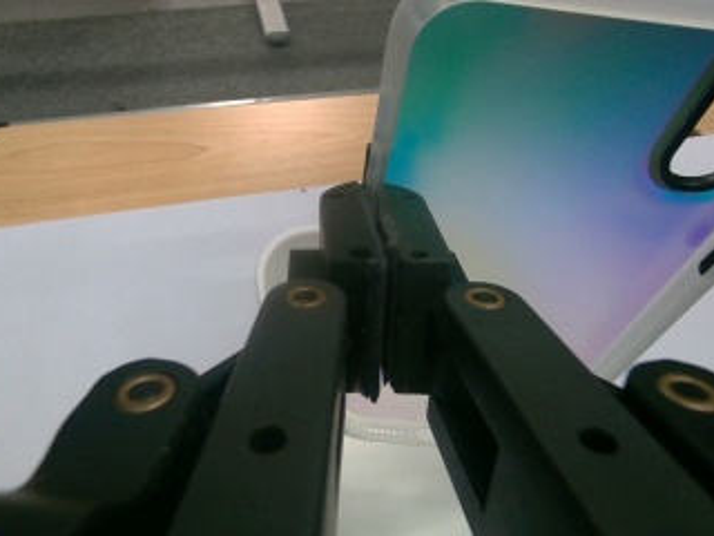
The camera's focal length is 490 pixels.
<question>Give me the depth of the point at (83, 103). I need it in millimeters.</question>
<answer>Somewhere near 1165 millimeters.</answer>
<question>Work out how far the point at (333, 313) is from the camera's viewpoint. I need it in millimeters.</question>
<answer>Roughly 77 millimeters from the viewpoint.</answer>
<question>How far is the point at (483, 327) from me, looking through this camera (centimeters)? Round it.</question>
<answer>7 centimeters or so.</answer>
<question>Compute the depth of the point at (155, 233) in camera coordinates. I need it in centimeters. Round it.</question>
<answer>Looks like 27 centimeters.</answer>
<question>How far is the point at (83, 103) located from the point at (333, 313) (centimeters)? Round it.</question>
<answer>Just about 135 centimeters.</answer>
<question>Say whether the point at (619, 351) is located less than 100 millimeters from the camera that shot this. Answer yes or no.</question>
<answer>No.</answer>
